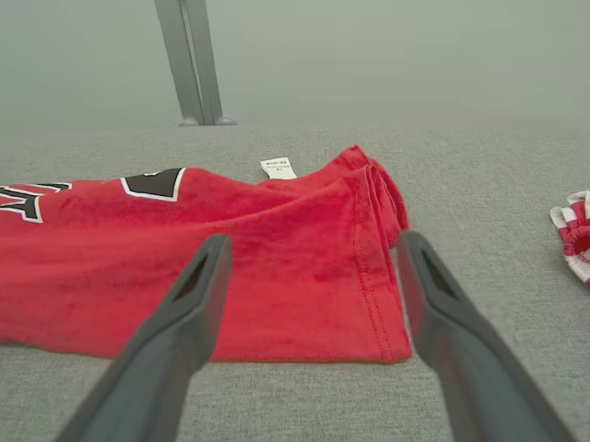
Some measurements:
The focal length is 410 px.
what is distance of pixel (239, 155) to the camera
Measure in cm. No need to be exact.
39
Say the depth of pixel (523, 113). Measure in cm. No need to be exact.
74
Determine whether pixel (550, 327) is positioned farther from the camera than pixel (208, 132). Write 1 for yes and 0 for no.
0
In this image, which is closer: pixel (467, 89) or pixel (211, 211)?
pixel (211, 211)
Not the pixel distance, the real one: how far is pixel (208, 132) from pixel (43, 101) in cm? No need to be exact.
48
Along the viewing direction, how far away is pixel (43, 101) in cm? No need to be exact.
73
